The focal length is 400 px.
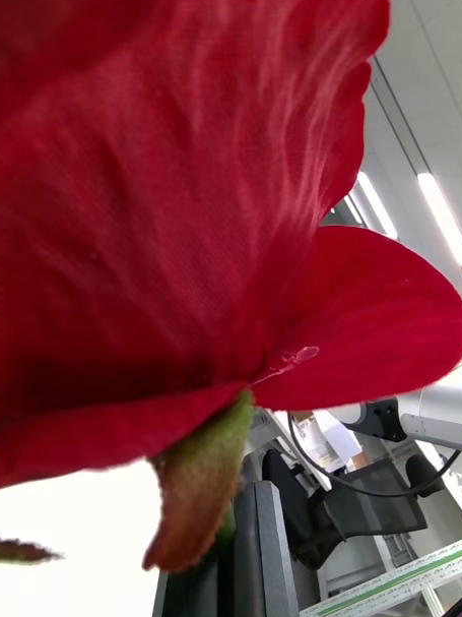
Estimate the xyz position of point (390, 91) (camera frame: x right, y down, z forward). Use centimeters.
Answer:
(155.0, -210.9, 381.9)

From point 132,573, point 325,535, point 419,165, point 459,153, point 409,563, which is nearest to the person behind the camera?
point 132,573

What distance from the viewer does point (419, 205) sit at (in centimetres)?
452.8

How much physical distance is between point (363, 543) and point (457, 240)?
3144 mm

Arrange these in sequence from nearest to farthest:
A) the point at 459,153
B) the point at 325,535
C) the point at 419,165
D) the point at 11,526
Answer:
the point at 11,526 < the point at 325,535 < the point at 459,153 < the point at 419,165

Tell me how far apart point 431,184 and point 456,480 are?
9.468 ft

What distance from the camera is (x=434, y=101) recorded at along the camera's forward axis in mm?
3394

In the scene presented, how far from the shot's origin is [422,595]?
2352 mm

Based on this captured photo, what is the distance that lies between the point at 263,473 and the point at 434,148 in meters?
3.383

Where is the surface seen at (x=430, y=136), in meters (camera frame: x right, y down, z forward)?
(1.867, -1.615, 3.696)

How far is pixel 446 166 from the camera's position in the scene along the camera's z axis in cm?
375.0

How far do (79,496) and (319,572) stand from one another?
339.7 cm

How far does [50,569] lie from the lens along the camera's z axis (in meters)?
0.448

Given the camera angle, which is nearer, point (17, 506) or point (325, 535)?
point (17, 506)

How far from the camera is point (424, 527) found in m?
1.985

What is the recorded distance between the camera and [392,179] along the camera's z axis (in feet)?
15.346

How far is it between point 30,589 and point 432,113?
13.761 ft

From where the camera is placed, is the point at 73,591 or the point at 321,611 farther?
the point at 321,611

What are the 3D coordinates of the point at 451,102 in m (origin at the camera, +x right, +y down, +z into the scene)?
(1.813, -1.700, 3.231)

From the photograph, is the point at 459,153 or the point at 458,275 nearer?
the point at 459,153

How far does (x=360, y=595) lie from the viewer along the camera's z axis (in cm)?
248.2

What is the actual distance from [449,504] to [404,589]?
2.114 feet

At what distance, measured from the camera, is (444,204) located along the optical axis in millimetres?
4161
